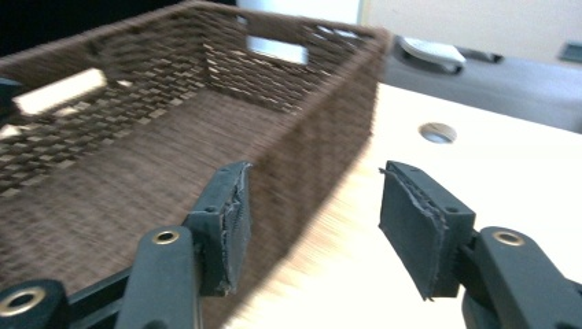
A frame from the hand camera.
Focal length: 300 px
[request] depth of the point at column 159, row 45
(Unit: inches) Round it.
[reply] Around 15 inches.
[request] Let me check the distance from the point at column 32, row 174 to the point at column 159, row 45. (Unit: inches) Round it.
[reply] Around 8 inches.
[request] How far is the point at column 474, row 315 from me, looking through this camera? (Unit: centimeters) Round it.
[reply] Around 6 centimeters.
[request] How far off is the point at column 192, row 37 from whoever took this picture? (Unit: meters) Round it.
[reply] Around 0.40 meters.
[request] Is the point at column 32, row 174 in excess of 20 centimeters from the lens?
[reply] Yes.
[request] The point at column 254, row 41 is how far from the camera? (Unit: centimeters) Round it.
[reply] Around 37 centimeters.
